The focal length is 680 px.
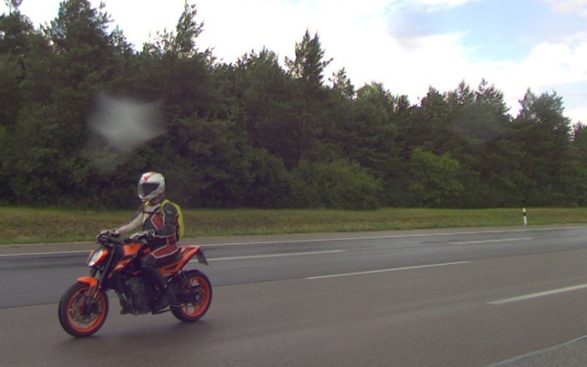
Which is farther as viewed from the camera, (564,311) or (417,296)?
(417,296)

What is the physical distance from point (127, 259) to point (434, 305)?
4406 millimetres

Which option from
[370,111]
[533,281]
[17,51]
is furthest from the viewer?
[370,111]

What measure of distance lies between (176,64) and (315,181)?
39.4ft

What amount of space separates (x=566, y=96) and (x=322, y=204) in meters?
39.1

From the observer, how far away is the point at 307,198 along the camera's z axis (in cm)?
4282

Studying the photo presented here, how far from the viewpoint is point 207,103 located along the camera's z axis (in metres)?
38.3

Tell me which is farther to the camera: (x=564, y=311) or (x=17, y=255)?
(x=17, y=255)

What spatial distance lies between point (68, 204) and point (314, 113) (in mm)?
23711

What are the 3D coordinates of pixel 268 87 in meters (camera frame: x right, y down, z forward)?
(-1.87, -6.73, 49.81)

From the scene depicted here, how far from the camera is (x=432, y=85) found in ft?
253

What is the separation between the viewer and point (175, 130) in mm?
37598

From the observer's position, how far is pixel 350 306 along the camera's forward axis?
9340 mm

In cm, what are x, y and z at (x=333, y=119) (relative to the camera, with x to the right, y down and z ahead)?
(310, -497, 5612)

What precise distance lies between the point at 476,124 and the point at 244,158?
33565mm

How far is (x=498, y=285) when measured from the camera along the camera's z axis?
12.3m

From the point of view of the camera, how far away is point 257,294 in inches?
399

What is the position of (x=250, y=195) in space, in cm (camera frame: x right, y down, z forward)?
(-256, 65, 3970)

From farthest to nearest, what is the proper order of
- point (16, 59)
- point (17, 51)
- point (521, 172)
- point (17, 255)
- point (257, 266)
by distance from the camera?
1. point (521, 172)
2. point (17, 51)
3. point (16, 59)
4. point (17, 255)
5. point (257, 266)

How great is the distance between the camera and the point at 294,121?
148 ft

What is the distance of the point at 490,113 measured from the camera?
65.1 metres

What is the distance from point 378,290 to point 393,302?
1142 millimetres

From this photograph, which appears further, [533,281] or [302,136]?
[302,136]
